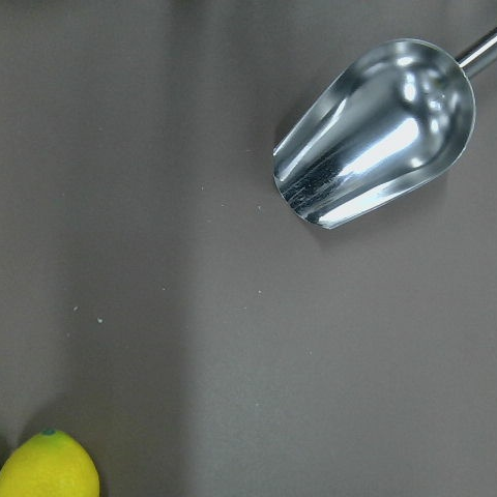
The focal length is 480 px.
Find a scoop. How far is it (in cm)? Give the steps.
Pixel: (380, 130)
Endpoints: (376, 48), (468, 140)
Size in pixels = √((468 − 376)² + (140 − 48)²) = 130 px
Physical size ≈ 8.8 cm
Distance = focal length × physical size ÷ size in pixels = 480 × 8.8 ÷ 130 = 32.5 cm
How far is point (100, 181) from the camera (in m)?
0.35
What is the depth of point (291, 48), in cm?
35.3
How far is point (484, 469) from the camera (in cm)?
38.4
